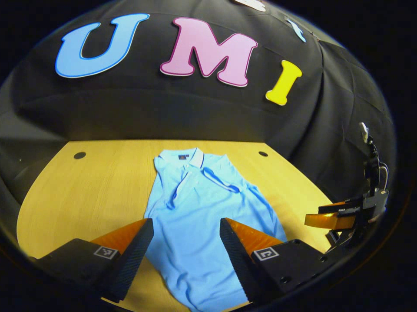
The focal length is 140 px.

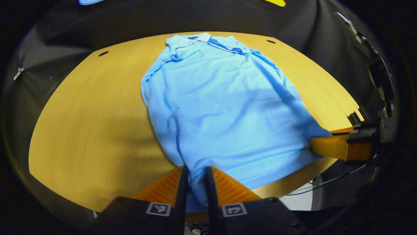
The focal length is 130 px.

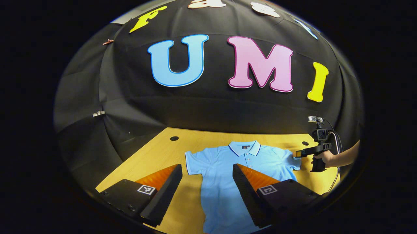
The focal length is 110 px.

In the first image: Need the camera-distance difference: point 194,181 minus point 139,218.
Around 15 cm

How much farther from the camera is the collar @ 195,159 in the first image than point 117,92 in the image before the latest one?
28 cm

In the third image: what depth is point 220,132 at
Around 65 cm

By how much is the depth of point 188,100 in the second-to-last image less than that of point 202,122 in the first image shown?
36 cm

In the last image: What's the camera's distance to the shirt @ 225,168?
Around 37 cm

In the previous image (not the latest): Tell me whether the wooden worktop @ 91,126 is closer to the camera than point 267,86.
Yes

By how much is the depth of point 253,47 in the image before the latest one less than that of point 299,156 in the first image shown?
39 cm

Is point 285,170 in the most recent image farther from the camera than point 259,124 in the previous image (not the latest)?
Yes

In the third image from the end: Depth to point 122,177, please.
Around 33 cm

